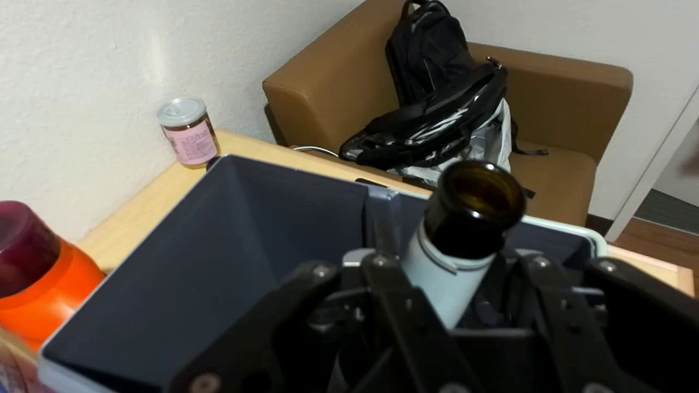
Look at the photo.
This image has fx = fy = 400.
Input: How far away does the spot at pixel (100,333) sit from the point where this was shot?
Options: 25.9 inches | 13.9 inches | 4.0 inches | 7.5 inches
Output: 7.5 inches
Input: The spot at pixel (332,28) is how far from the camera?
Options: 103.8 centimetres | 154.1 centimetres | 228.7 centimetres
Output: 103.8 centimetres
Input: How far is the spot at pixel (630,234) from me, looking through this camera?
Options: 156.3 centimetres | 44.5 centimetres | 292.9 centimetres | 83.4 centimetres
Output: 156.3 centimetres
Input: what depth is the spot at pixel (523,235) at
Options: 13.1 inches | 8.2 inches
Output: 8.2 inches
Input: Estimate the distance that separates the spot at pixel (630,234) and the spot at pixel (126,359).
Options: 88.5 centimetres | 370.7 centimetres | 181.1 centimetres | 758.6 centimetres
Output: 181.1 centimetres
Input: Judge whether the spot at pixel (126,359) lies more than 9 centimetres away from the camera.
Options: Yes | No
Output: Yes
